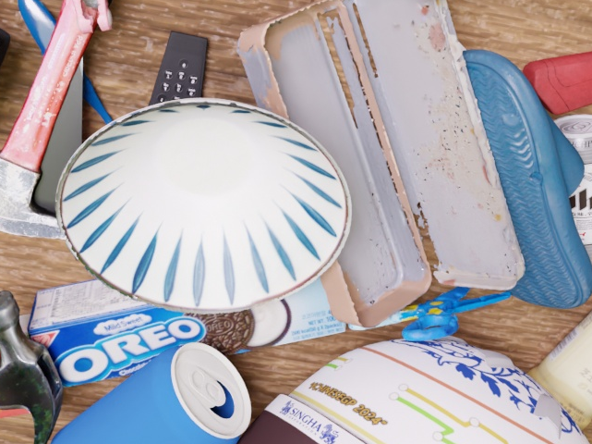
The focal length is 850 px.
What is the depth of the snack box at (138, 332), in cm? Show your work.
Opposite edges: (32, 338), (319, 282)
True size ≈ 21.5 cm
Size in pixels = √((319 - 32)² + (338 - 282)²) = 292 px
Depth = focal length × true size / size in pixels = 850 × 21.5 / 292 = 62.6 cm
